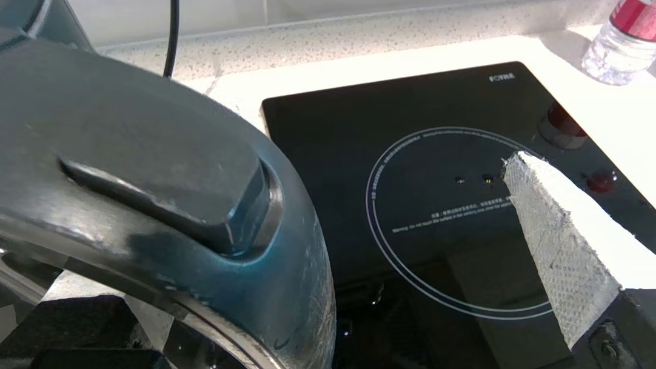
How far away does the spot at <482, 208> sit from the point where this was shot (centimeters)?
Somewhere near 35.5 cm.
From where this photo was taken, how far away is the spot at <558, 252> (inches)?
About 3.7 in from the camera.
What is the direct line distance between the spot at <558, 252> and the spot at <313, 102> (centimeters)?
~35.4 cm
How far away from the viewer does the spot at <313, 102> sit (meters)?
It's about 0.425 m away.
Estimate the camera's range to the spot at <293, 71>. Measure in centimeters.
The camera is 46.0 cm from the spot at <293, 71>.
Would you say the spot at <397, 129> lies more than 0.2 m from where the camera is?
Yes
